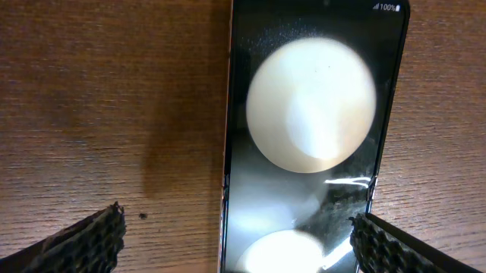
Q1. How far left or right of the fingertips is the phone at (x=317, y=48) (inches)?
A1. 1.2 in to the right

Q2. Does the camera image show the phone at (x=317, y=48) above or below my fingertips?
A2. above

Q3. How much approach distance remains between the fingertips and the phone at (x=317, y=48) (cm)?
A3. 3.4 cm

